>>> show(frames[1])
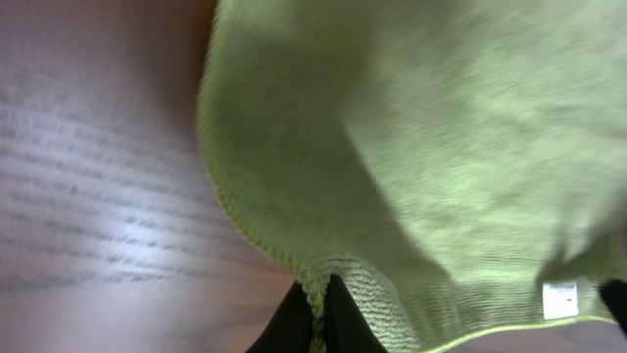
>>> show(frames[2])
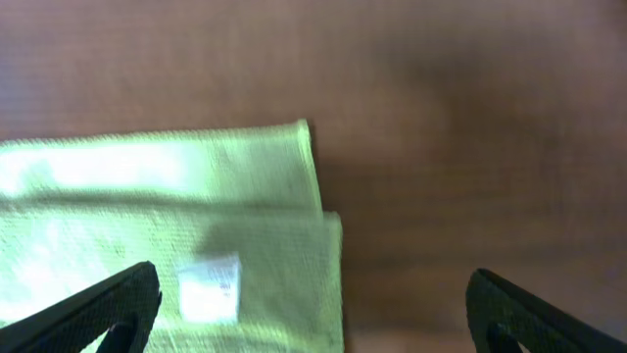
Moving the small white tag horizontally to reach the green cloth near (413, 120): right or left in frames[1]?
left
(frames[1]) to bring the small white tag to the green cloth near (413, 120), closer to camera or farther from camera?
closer
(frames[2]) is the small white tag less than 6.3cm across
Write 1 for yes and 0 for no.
1
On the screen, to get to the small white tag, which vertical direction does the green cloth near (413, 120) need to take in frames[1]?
down
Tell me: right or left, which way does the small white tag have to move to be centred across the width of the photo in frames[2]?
right
